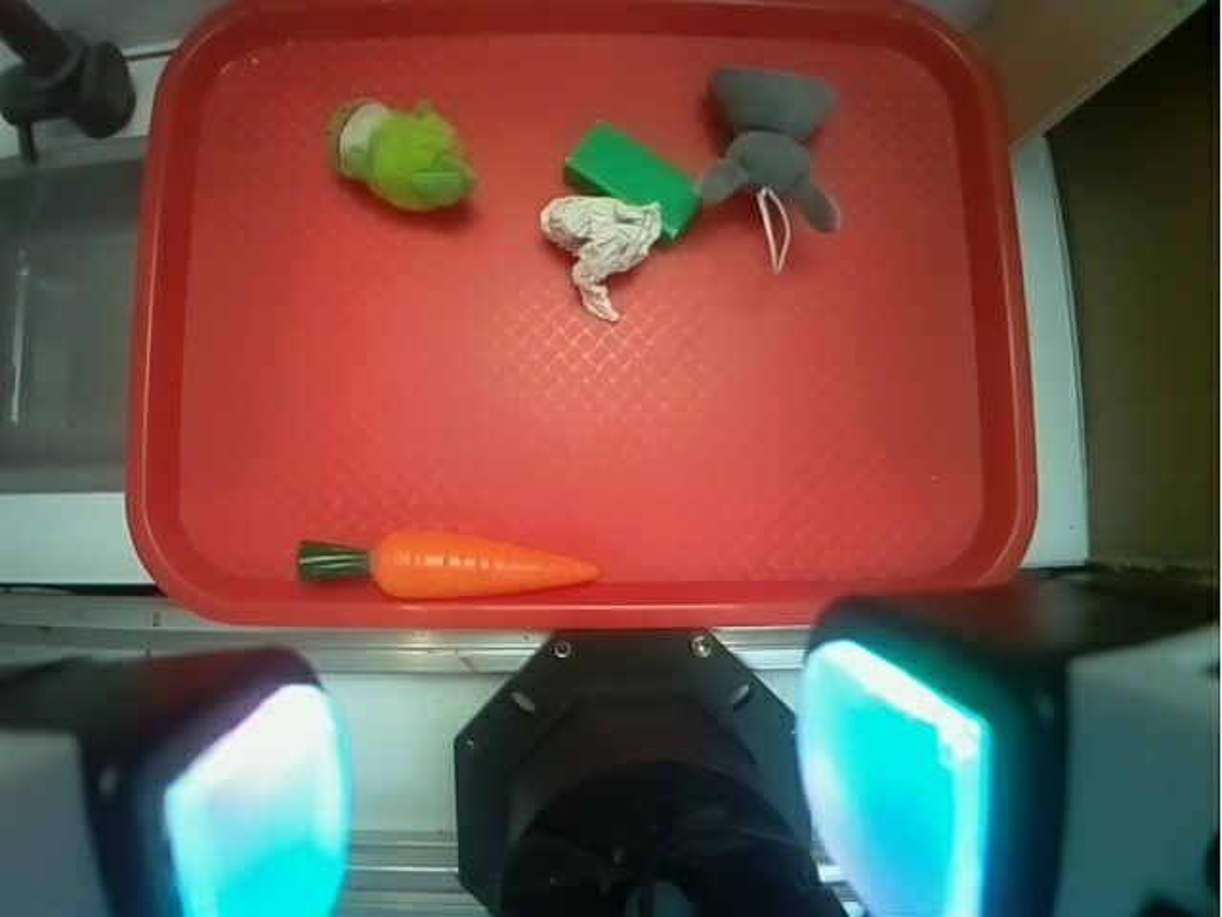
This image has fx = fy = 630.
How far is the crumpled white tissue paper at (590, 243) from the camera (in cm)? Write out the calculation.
Actual span ≈ 4.5 cm
Opposite edges: (540, 218), (634, 265)
Span in pixels = √((634 - 540)² + (265 - 218)²) = 105 px
Distance = focal length · actual span / span in pixels = 630 · 4.5 / 105 = 27.0 cm
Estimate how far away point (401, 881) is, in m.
0.273
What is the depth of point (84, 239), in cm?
28.7
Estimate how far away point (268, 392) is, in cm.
28.0
